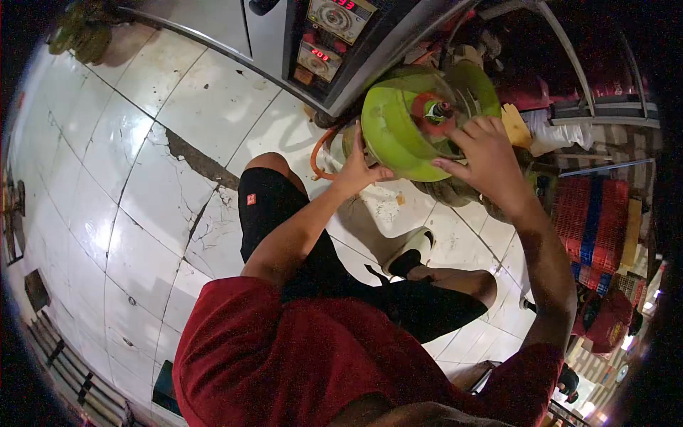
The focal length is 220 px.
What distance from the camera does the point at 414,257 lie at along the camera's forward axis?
850 mm

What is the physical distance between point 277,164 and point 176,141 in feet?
1.683

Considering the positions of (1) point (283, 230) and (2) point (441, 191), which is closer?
(1) point (283, 230)

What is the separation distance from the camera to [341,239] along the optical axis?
2.703 feet

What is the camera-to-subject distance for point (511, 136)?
836mm

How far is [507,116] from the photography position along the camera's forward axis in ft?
2.596

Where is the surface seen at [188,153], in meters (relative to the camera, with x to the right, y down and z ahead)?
(-0.543, -0.201, 0.659)

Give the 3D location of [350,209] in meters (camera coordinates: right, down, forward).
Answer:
(0.057, 0.005, 0.824)

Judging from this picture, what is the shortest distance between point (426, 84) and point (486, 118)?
140mm

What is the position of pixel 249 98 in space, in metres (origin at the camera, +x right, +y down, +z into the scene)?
(-0.311, -0.397, 0.679)

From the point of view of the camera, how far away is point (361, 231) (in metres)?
0.850

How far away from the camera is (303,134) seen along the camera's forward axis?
741mm

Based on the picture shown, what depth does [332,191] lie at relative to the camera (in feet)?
1.512

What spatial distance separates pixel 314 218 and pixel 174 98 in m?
0.763

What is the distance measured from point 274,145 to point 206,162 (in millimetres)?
261

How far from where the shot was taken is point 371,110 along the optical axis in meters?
0.377

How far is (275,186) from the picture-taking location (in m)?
0.477

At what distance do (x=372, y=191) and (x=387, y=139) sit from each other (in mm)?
458

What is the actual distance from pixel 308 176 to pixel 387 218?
0.358 metres
